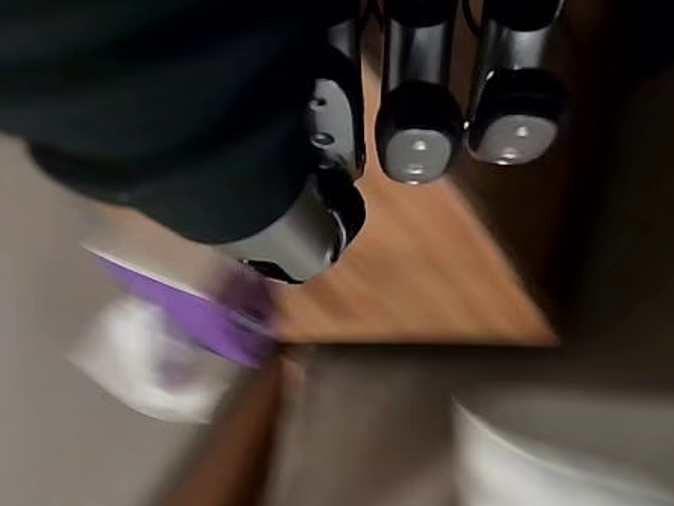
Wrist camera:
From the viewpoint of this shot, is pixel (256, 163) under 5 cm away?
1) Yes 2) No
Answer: 2) No
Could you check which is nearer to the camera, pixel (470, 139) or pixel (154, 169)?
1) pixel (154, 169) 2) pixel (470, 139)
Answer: 1) pixel (154, 169)
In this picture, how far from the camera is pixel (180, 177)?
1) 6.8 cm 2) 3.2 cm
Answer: 1) 6.8 cm
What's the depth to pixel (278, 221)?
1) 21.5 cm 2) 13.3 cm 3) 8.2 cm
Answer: 3) 8.2 cm
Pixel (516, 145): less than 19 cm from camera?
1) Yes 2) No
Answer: 1) Yes
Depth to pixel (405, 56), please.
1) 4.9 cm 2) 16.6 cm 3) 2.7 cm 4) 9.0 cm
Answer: 4) 9.0 cm
